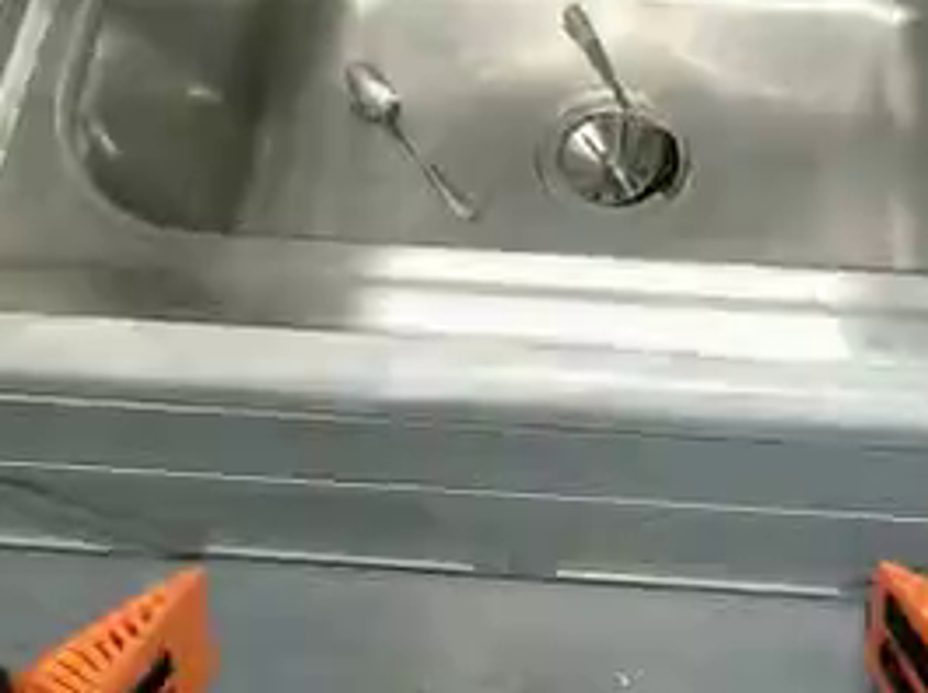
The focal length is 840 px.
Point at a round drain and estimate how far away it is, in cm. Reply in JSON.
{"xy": [614, 155], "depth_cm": 59.6}
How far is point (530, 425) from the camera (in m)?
0.337
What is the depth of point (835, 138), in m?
0.587
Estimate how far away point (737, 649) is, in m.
1.121
